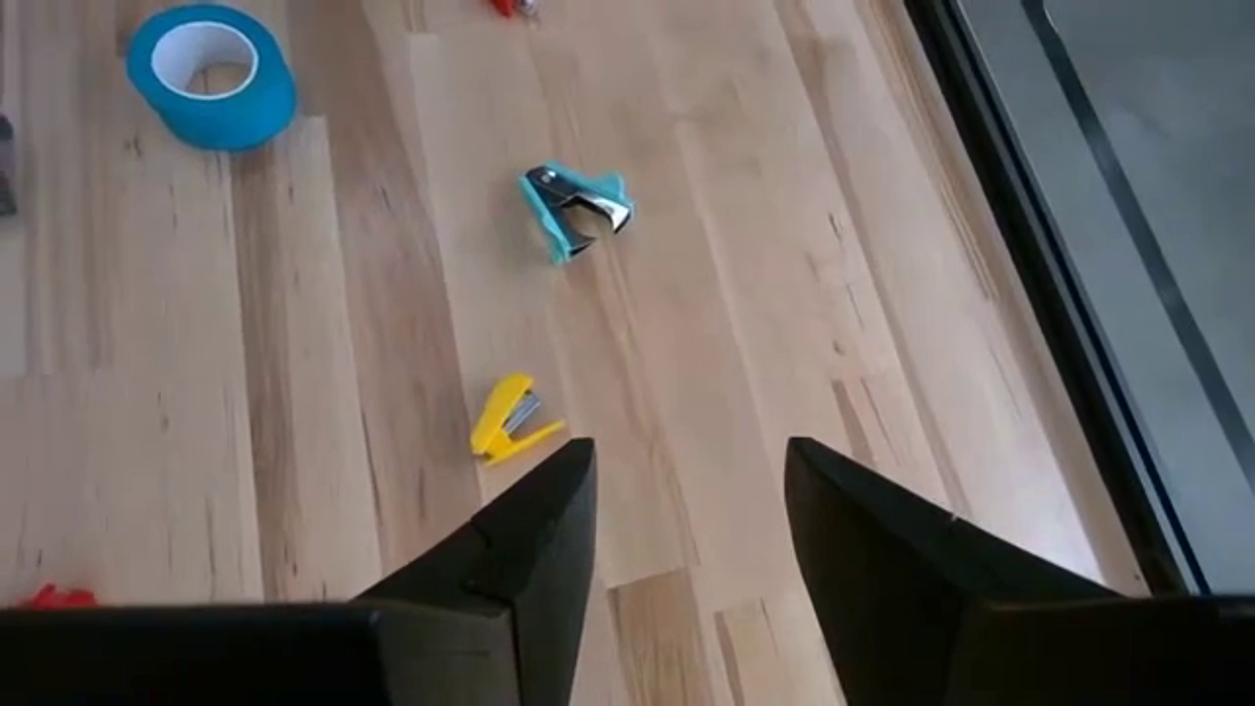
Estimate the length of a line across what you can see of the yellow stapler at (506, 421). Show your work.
Physical size: about 3.5 cm
Edges: (472, 447), (537, 400)
Apparent size = sqrt((537 - 472)^2 + (447 - 400)^2) = 80 px
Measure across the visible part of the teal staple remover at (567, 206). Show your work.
Physical size: about 4.6 cm
Edges: (537, 220), (623, 183)
Apparent size = sqrt((623 - 537)^2 + (220 - 183)^2) = 94 px
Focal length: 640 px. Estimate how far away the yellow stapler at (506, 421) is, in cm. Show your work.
Distance from the camera = focal length * physical size / apparent size = 640 * 3.5 / 80 = 28.0 cm
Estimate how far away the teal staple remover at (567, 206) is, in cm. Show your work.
Distance from the camera = focal length * physical size / apparent size = 640 * 4.6 / 94 = 31.3 cm
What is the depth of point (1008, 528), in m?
0.32
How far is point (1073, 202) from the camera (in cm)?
155.7
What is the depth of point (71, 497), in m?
0.24
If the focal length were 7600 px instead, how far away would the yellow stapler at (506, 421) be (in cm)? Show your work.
Distance from the camera = focal length * physical size / apparent size = 7600 * 3.5 / 80 = 332.5 cm
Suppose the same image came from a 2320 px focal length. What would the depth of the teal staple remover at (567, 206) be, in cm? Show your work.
Distance from the camera = focal length * physical size / apparent size = 2320 * 4.6 / 94 = 113.5 cm
